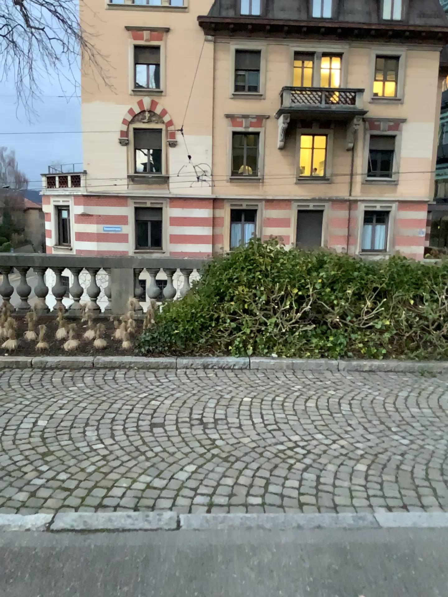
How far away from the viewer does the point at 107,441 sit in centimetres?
375

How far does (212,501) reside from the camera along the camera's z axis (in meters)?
2.92

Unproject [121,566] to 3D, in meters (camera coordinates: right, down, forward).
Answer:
(-0.46, 1.24, 2.22)

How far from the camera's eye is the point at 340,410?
14.6 ft

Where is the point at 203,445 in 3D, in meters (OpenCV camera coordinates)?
(-0.15, 1.16, 3.73)

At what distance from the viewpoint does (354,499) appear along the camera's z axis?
3029mm

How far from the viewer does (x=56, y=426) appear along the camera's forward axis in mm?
3951

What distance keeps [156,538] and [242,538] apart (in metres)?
0.43

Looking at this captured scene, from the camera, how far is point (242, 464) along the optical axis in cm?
345

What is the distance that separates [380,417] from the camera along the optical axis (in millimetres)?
4316

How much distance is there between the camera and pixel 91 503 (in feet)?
9.45

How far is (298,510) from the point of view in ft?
9.25

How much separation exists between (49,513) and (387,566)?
5.81ft

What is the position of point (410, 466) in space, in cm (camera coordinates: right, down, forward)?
(132, 123, 348)

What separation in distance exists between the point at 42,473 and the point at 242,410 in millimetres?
1818
